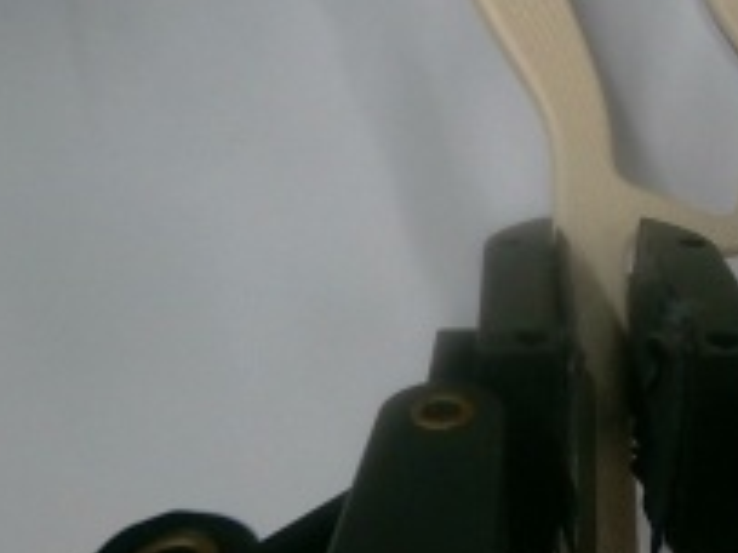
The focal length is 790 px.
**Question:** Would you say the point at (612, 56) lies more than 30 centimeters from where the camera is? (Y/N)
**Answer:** N.

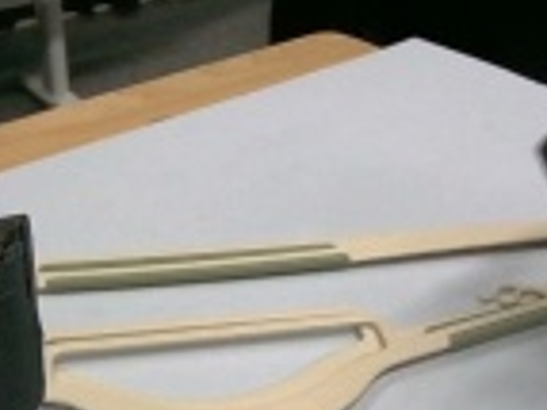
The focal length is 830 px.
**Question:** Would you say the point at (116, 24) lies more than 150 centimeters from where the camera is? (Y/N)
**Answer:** Y.

